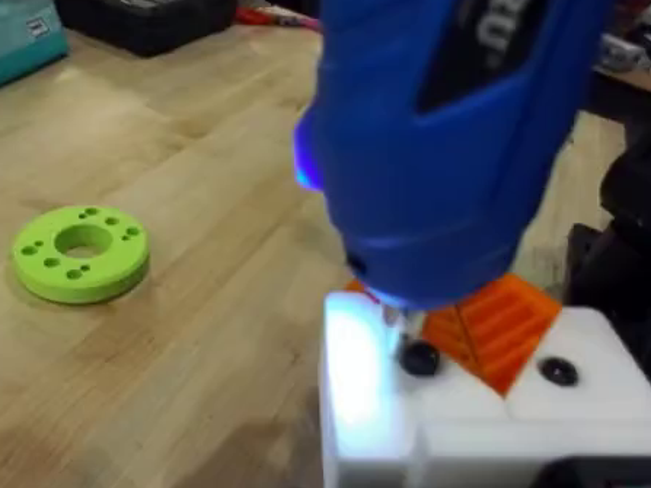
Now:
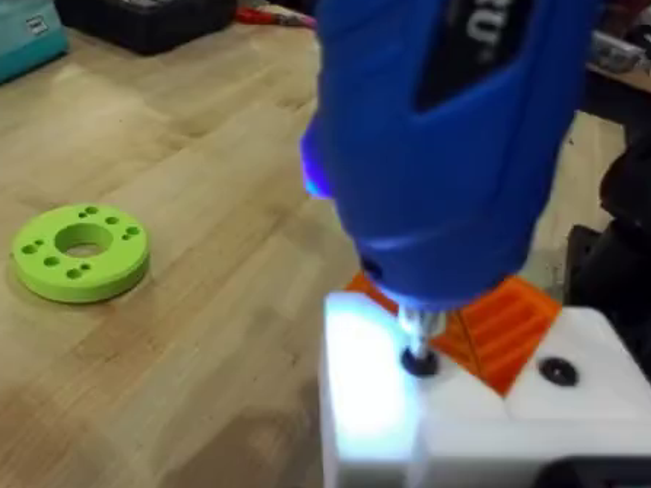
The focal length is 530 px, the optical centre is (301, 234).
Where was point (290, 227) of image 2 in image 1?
[290, 228]
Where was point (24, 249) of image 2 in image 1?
[23, 250]
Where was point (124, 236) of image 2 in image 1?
[124, 237]
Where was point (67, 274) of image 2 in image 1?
[67, 275]
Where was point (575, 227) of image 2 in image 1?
[576, 226]
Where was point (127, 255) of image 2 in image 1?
[127, 256]
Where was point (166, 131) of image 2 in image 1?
[166, 132]
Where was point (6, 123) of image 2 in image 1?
[6, 124]
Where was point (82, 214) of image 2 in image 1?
[82, 215]
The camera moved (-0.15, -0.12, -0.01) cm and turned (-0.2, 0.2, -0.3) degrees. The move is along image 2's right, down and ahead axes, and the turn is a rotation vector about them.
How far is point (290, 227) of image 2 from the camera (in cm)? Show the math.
Match in image 1: (290, 228)
Lens distortion: small
Without the rotation = (290, 228) rotated by (0.2, -0.2, 0.3) degrees = (288, 226)
Parallax in x = 288 − 290 = -2 px, too small to triangulate
Depth ≈ 46.2 cm
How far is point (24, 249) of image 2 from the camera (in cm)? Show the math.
Match in image 1: (23, 250)
Lens distortion: small
Without the rotation = (23, 250) rotated by (0.2, -0.2, 0.3) degrees = (21, 247)
Parallax in x = 21 − 24 = -3 px, too small to triangulate
Depth ≈ 35.5 cm
